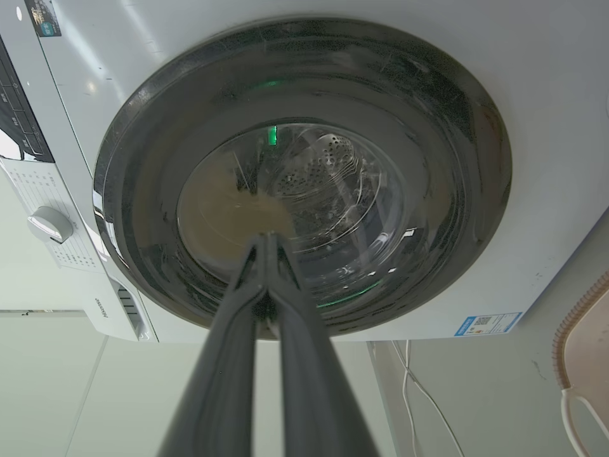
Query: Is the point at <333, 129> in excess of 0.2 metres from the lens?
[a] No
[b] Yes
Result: b
